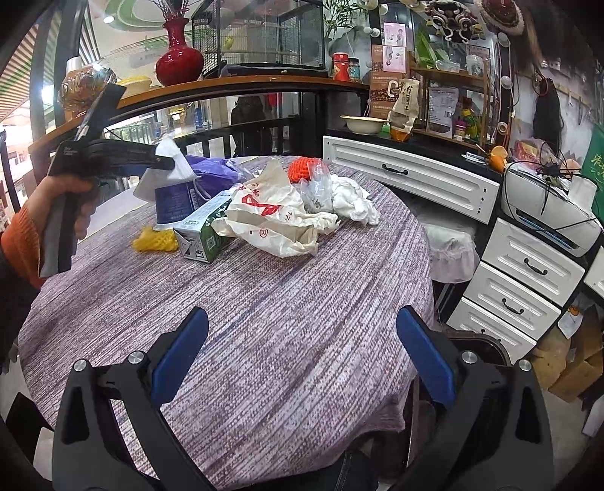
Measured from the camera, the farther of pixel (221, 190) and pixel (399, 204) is pixel (399, 204).
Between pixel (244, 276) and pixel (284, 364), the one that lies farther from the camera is pixel (244, 276).
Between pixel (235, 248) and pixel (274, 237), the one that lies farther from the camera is pixel (235, 248).
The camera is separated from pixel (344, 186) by 29.7 centimeters.
